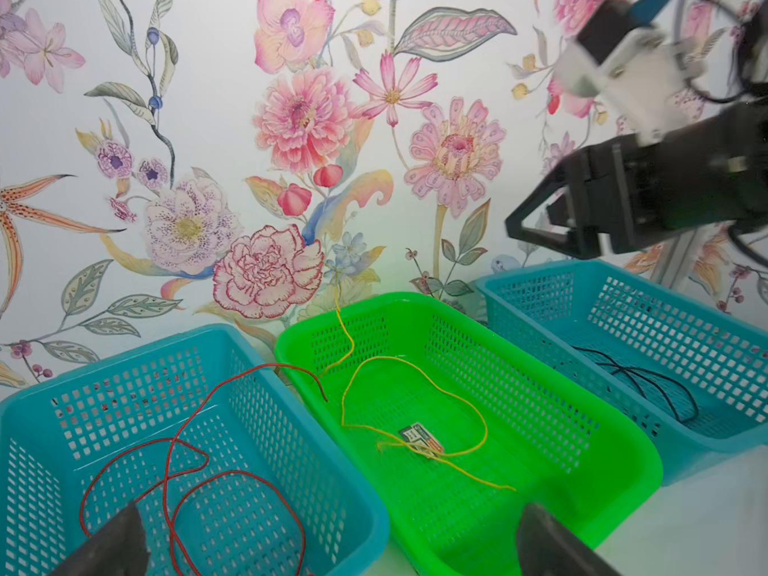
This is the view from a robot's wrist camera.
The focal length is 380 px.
how much further forward from fingertips to the small paper tag located at [414, 435]
Reply in plain English. 29.6 cm.
What is the lateral distance, with direction, from the gripper tips to the green basket located at [566, 449]? Reply in plain English. It comes to 25.4 cm right.
On which side, left or right, of the fingers is the small paper tag located at [414, 435]? Reply in plain English. Going by the photo, right.
what is distance of the green basket located at [566, 449] to the camera
Reply in plain English. It's 41.4 cm away.
